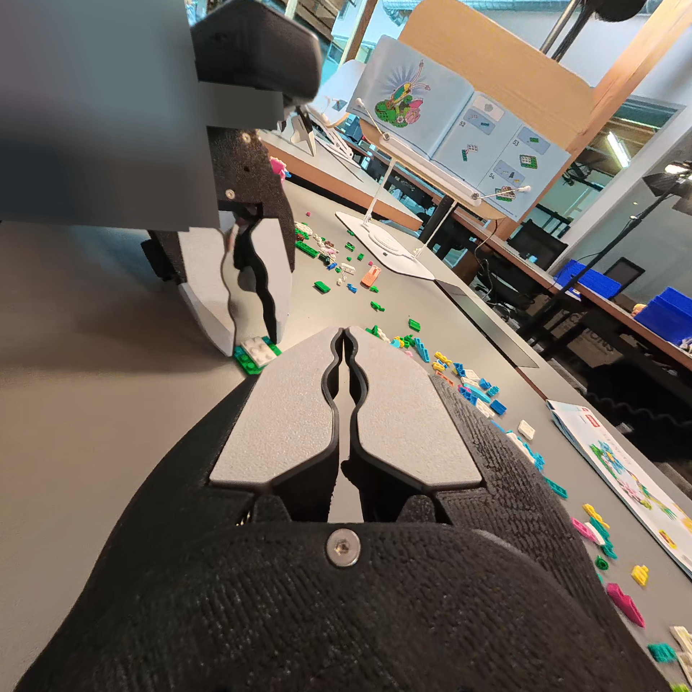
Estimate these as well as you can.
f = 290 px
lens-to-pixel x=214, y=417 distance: 3.1 in.
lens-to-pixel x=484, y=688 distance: 1.4 in.
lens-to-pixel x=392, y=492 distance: 2.7 in.
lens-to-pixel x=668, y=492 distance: 16.1 in.
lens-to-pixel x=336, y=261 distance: 17.2 in.
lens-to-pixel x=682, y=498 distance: 16.5 in.
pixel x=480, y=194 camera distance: 20.5 in.
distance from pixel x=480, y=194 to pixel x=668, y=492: 21.1 in.
